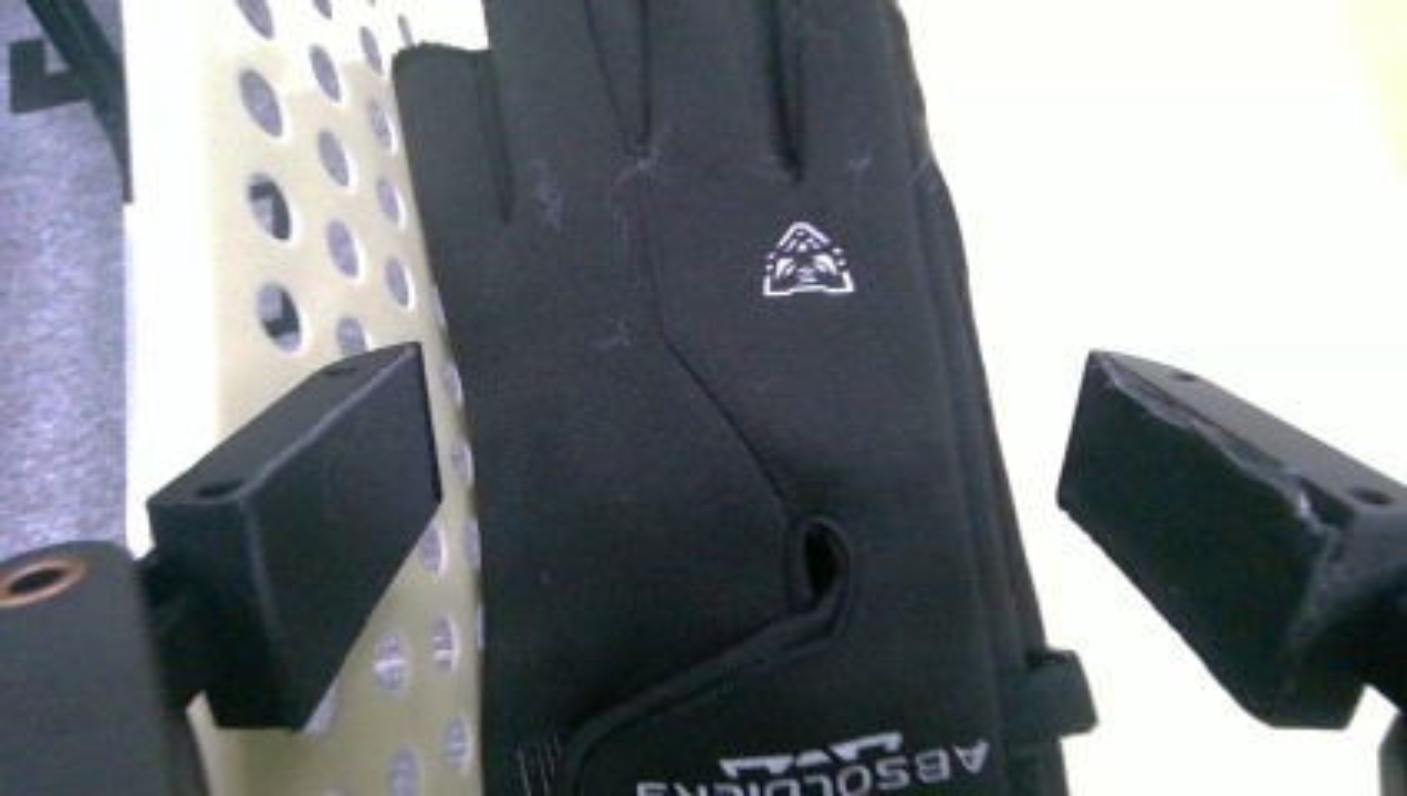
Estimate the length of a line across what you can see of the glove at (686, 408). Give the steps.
Real span ≈ 9.0 cm
Edge pixels: (475, 436), (981, 371)
Span in the image = √((981 − 475)² + (436 − 371)²) = 510 px
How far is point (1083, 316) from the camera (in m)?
0.14
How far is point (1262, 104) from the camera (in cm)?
15.2
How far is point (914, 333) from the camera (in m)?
0.12
